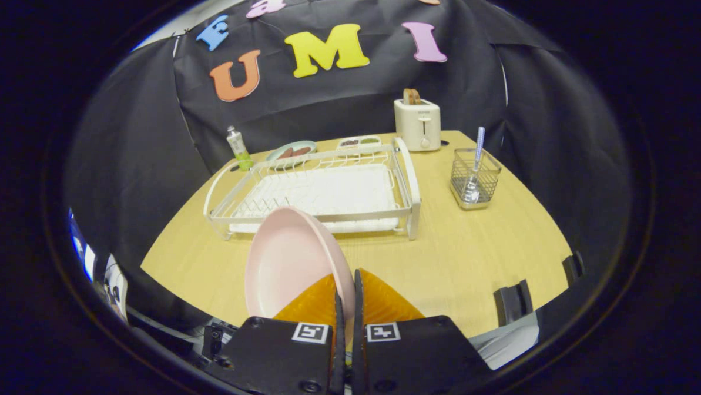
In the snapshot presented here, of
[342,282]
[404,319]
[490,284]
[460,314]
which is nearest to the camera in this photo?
[404,319]

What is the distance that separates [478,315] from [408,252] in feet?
0.573

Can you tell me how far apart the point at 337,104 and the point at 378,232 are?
71.7cm

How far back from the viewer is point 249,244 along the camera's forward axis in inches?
13.89

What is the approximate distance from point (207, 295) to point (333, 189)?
1.339 feet

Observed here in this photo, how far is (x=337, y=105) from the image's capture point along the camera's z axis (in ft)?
2.531

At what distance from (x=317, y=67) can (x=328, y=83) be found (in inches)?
4.43

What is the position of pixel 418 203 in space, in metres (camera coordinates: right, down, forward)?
(0.100, 0.011, 0.267)

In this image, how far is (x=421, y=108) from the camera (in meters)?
0.483

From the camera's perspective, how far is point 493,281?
0.204m

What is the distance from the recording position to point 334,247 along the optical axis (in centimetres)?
14.0

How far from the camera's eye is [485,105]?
661mm

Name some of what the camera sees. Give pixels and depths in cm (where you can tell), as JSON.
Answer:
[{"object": "small bottle", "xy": [238, 148], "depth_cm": 60.9}, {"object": "toaster", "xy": [418, 124], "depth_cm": 51.9}, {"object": "wooden desk", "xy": [468, 258], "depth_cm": 25.8}, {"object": "dish rack", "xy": [321, 193], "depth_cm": 45.4}, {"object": "plate", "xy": [289, 264]}, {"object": "wire basket", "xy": [475, 178]}]

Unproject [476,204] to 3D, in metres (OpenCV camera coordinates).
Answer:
(0.268, 0.017, 0.337)

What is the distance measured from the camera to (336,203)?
41.4cm

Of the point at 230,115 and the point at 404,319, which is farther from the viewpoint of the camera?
the point at 230,115

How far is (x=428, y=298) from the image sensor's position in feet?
0.685

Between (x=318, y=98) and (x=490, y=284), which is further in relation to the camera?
(x=318, y=98)
